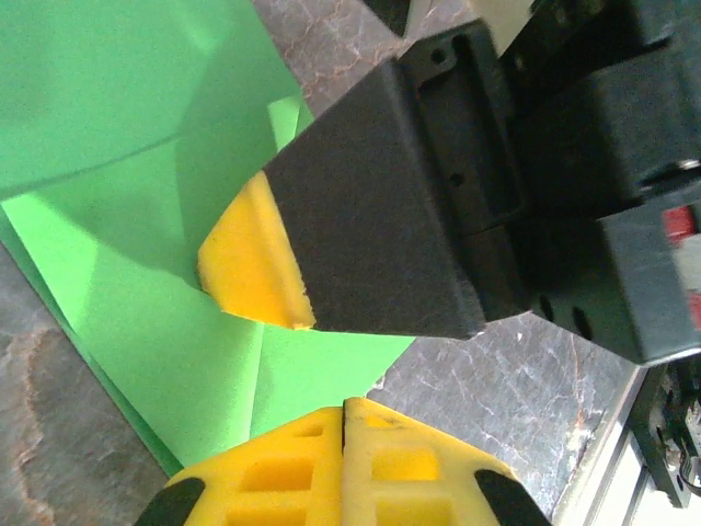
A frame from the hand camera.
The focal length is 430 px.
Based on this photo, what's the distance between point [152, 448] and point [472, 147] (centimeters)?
10.0
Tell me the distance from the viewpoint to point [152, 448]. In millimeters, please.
101
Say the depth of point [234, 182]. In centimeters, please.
12.7
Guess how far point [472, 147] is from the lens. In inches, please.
3.5
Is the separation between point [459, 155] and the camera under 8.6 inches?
Yes.
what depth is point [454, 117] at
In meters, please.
0.090
